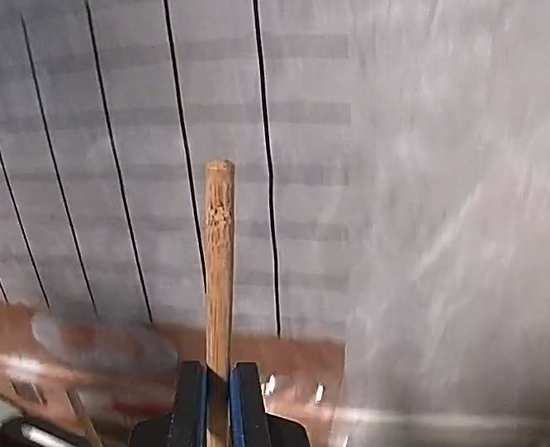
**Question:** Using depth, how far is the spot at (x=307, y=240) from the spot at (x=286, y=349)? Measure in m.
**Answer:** 0.076

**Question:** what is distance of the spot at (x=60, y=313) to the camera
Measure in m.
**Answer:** 0.325

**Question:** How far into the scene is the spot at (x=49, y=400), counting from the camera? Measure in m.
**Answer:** 0.360

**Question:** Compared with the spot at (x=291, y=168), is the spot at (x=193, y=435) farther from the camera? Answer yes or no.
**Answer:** no

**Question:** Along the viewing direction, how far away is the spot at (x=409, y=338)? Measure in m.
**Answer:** 0.274

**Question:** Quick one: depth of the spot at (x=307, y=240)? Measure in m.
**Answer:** 0.258

